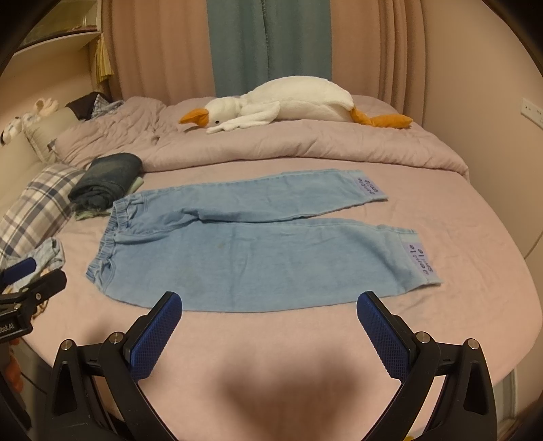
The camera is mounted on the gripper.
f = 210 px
<question>Which of the surface at (x=224, y=348) and the surface at (x=164, y=235) is at the greater distance from the camera? Use a full sentence.</question>
<answer>Of the surface at (x=224, y=348) and the surface at (x=164, y=235), the one sitting further away is the surface at (x=164, y=235).</answer>
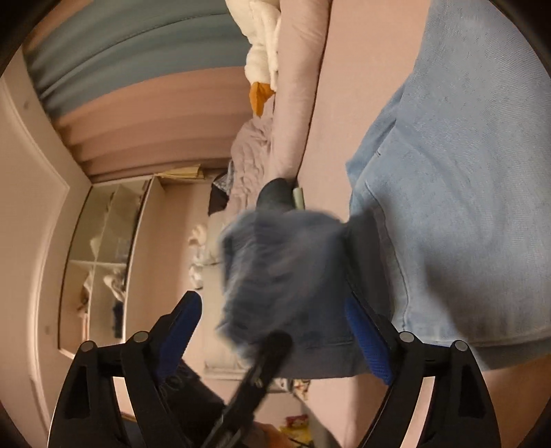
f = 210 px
<question>Which of the surface at (x=315, y=101) and the surface at (x=155, y=297) is at the greater distance from the camera? Use a full sentence.</question>
<answer>Of the surface at (x=315, y=101) and the surface at (x=155, y=297), the one sitting further away is the surface at (x=155, y=297).</answer>
